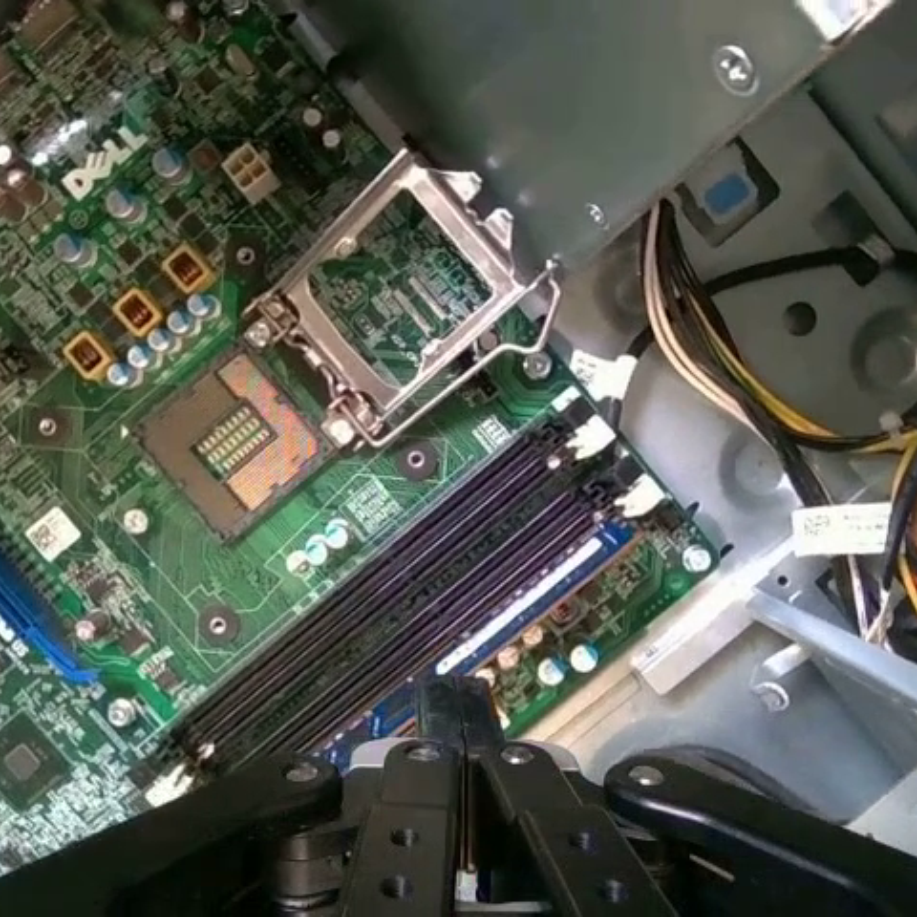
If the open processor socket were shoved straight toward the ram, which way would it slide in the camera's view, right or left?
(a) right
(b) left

(a) right

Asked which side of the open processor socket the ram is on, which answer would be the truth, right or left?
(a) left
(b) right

(b) right

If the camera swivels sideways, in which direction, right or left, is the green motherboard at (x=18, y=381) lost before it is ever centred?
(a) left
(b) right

(b) right

